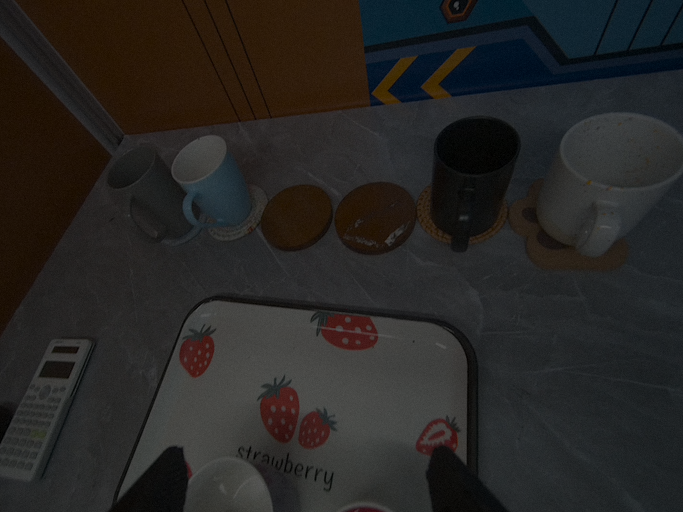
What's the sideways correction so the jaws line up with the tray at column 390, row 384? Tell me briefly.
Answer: Best guess: 3.4 in to the right.
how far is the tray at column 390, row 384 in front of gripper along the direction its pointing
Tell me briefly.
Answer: I'd say 7.6 in.
